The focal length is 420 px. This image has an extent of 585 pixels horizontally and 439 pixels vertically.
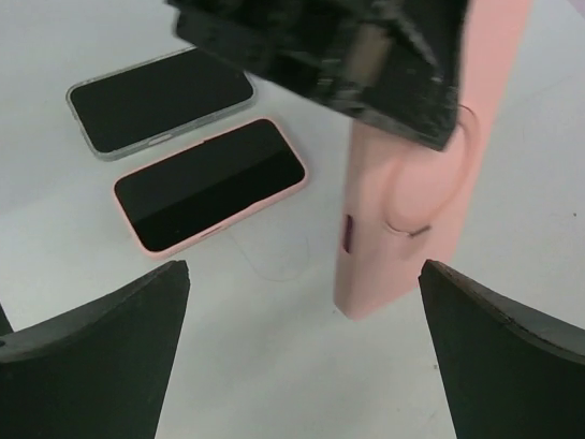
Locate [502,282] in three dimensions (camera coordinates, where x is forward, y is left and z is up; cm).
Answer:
(36.9, -18.9, -5.7)

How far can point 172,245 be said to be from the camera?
326 millimetres

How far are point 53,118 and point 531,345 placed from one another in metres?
0.385

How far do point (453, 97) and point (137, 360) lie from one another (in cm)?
12.7

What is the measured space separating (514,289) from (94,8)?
0.468 metres

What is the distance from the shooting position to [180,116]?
1.197ft

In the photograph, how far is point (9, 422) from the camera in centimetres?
6.2

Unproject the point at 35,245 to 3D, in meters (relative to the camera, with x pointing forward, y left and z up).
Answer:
(0.317, 0.191, -0.019)

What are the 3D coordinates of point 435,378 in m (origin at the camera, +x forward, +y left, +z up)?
(0.329, -0.114, -0.127)

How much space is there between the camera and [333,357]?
322 millimetres

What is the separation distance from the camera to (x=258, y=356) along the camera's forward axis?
0.314 metres

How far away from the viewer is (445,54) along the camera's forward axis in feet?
0.413

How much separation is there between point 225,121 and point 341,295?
235mm

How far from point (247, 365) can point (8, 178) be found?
235 millimetres

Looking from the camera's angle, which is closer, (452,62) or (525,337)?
(525,337)

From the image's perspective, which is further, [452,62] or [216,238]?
[216,238]

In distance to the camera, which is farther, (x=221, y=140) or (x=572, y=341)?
(x=221, y=140)

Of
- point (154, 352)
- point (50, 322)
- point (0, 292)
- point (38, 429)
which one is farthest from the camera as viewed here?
point (0, 292)

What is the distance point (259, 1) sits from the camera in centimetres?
7.8

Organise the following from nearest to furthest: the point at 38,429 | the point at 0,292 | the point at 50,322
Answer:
the point at 38,429 < the point at 50,322 < the point at 0,292

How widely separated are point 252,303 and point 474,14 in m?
0.248

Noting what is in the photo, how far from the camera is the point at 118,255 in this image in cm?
32.3

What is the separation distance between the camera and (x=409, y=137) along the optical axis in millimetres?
139
